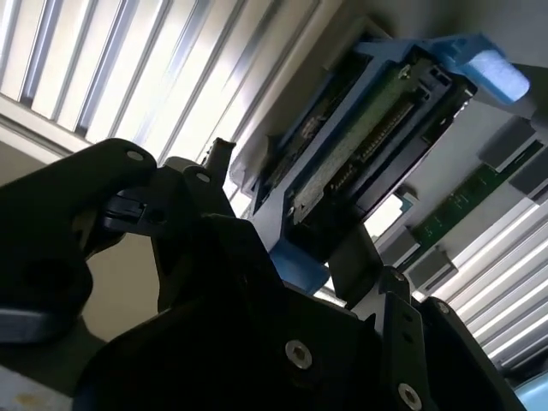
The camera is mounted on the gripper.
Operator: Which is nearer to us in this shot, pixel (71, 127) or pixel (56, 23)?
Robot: Pixel (56, 23).
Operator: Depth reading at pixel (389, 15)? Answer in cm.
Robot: 21.0 cm.
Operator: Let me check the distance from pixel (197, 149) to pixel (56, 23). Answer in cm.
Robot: 12.2 cm.
